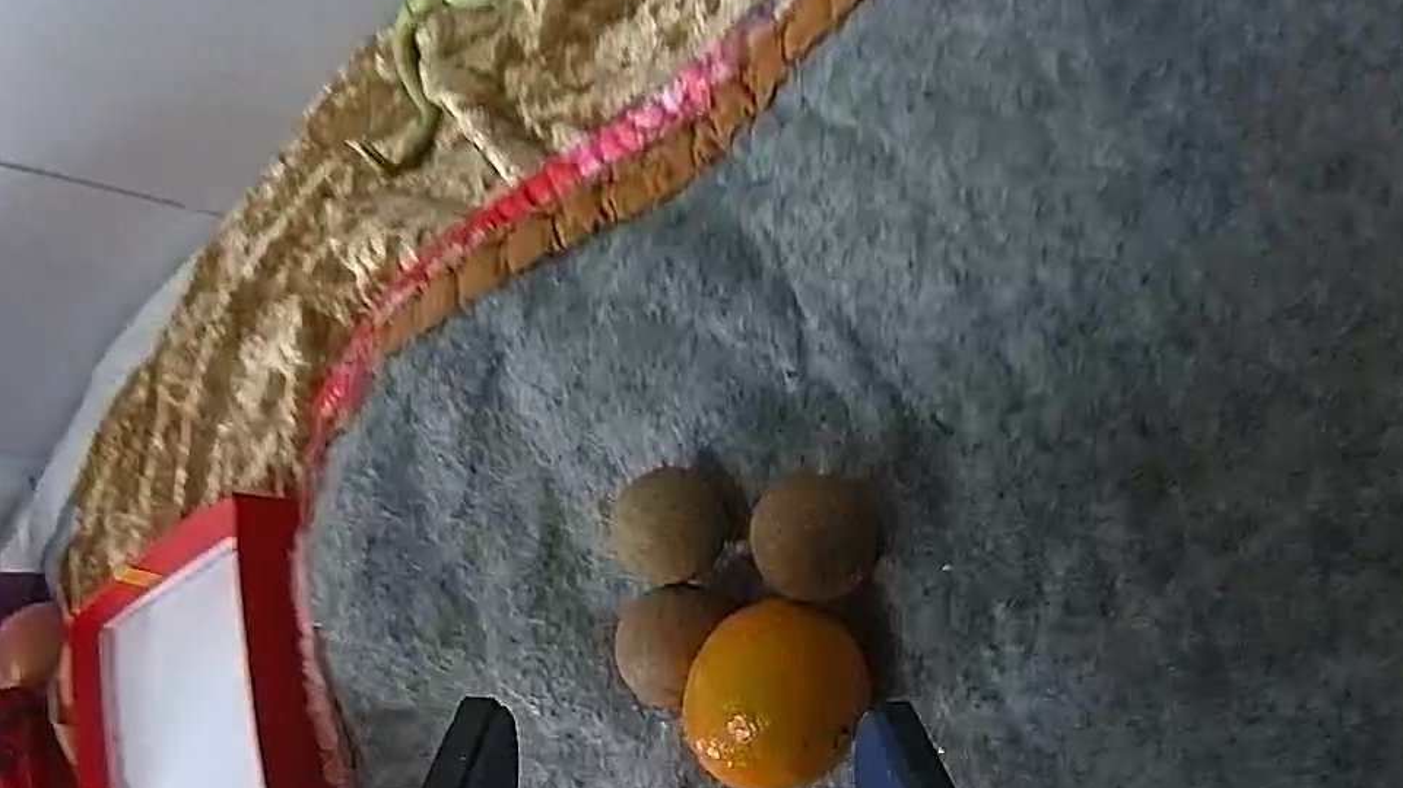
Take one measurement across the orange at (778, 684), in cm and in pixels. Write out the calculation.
Real size ≈ 3.5 cm
Endpoints: (725, 787), (819, 608)
Apparent size = √((819 − 725)² + (787 − 608)²) = 202 px
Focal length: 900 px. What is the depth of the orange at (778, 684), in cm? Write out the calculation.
Distance from the camera = focal length × real size ÷ apparent size = 900 × 3.5 ÷ 202 = 15.6 cm
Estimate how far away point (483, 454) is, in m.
0.216
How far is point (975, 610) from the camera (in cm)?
13.9
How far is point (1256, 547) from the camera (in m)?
0.109
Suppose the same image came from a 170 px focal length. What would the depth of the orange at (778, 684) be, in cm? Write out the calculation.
Distance from the camera = focal length × real size ÷ apparent size = 170 × 3.5 ÷ 202 = 2.9 cm
